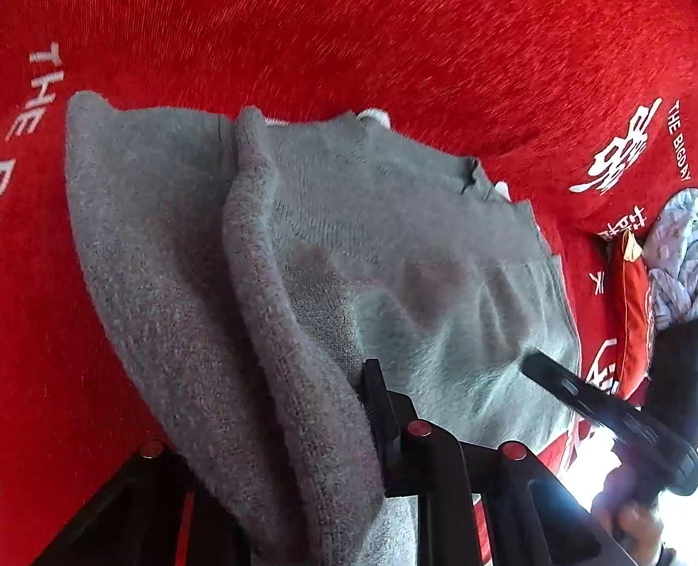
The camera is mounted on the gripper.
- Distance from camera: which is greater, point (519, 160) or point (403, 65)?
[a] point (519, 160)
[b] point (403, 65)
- [a]
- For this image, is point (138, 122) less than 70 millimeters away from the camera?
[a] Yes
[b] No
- [b]
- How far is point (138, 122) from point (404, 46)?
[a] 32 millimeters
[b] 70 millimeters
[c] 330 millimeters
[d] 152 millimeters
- [d]
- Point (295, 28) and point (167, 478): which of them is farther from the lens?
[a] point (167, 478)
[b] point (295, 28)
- [b]
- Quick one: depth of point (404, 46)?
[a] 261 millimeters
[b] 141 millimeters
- [b]
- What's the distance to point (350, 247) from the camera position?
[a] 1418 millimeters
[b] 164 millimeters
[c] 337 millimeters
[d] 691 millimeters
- [b]
